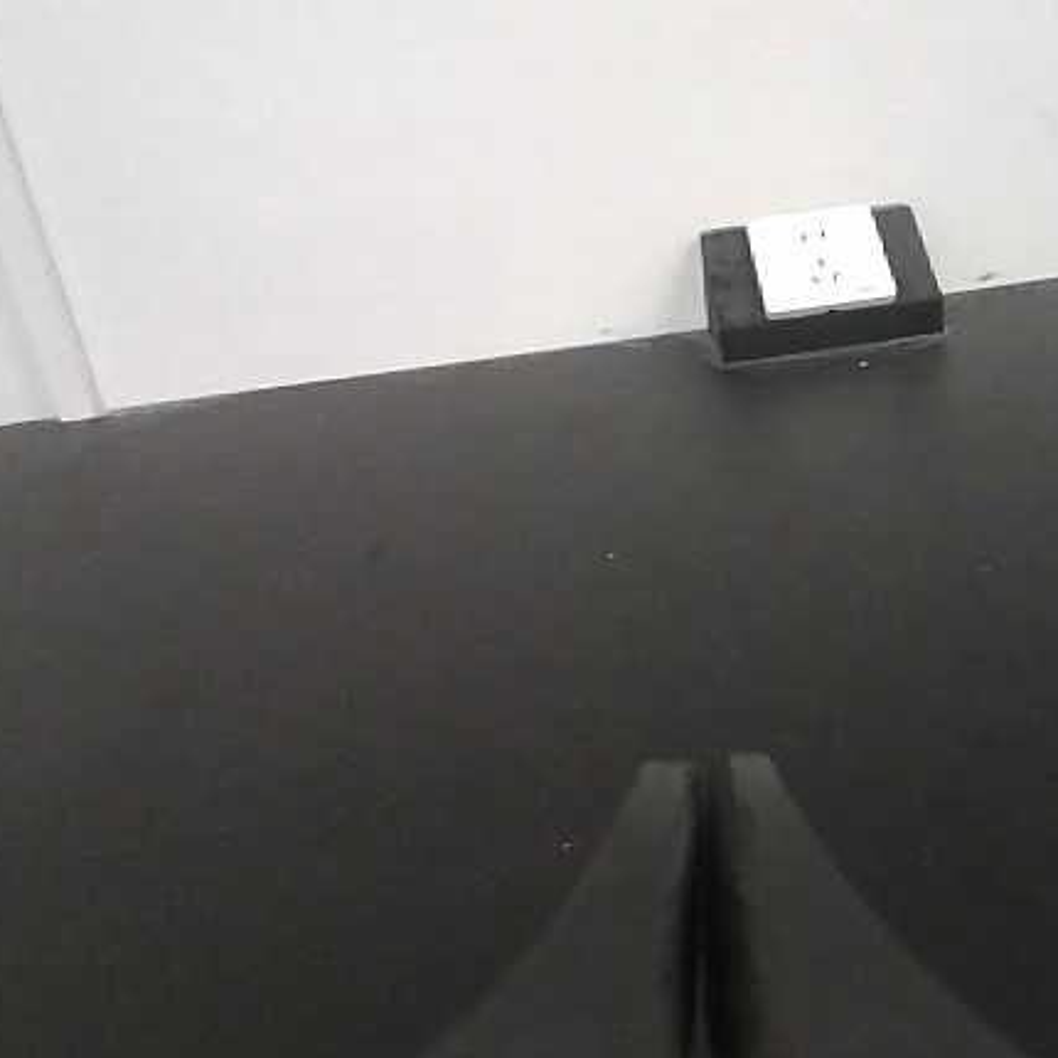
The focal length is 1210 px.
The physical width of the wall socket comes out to 3.4 inches.
